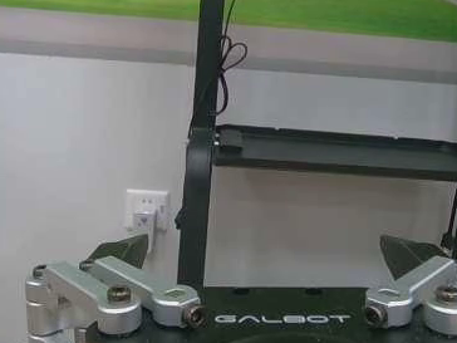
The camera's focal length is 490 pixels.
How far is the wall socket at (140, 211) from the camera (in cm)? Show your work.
Actual size ≈ 8.9 cm
Endpoints: (124, 211), (168, 211)
Apparent size = 168 − 124 = 44 px
Distance = focal length × actual size / apparent size = 490 × 8.9 / 44 = 99.1 cm
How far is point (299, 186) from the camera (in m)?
1.03
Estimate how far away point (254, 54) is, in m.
0.97
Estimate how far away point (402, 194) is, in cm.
104.6
